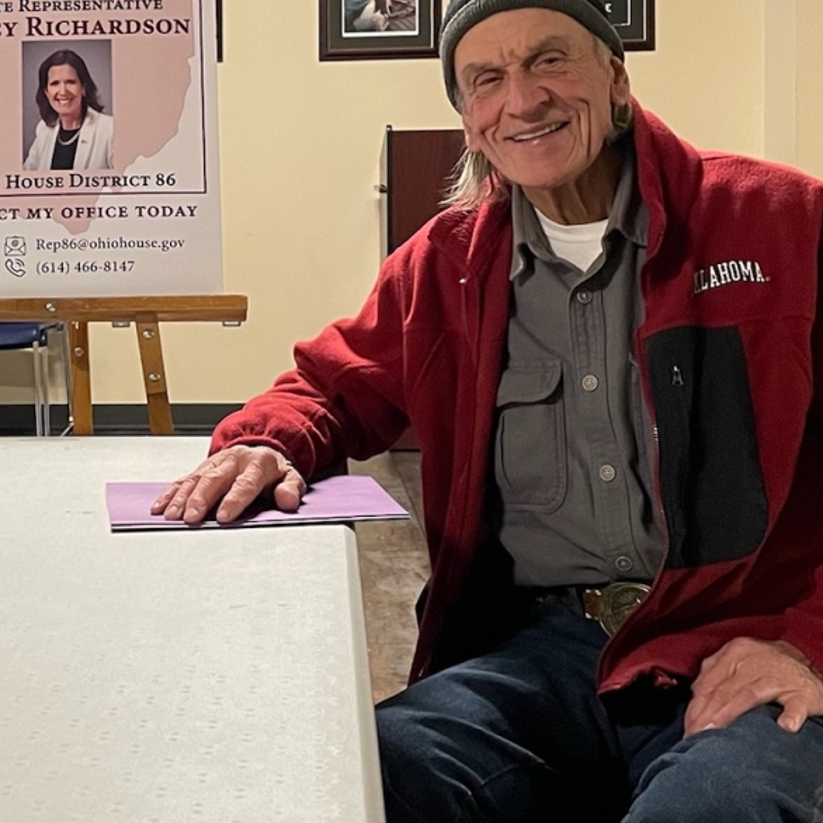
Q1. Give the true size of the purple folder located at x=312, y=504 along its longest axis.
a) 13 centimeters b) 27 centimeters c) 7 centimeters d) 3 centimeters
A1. b

